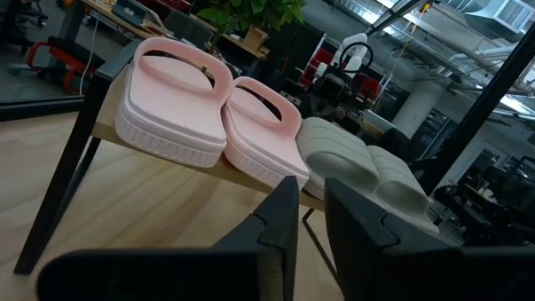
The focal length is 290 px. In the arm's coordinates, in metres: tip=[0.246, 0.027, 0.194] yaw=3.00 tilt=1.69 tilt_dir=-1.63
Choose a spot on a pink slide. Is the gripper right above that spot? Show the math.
Pink slide: at (261, 151)
Where the gripper would land: below the picture
Error right in the picture ≈ -0.018 m
Error up in the picture ≈ 0.148 m
Picture right, in the arm's axes = (cos(yaw), sin(yaw)) = (cos(3.00), sin(3.00)) = (-0.990, 0.141)
Picture up, in the arm's axes = (-sin(yaw), cos(yaw)) = (-0.141, -0.990)
Move = error right * picture right + error up * picture up = -0.018 * (-0.990, 0.141) + 0.148 * (-0.141, -0.990) = (-0.003, -0.149) m
Goal = tip + move = (0.246, 0.027) + (-0.003, -0.149) = (0.243, -0.122) m
Length of the move = sqrt((-0.003)^2 + (-0.149)^2) = 0.149 m
Lined up (within 0.02 m)? 0.149 >= 0.02, so no
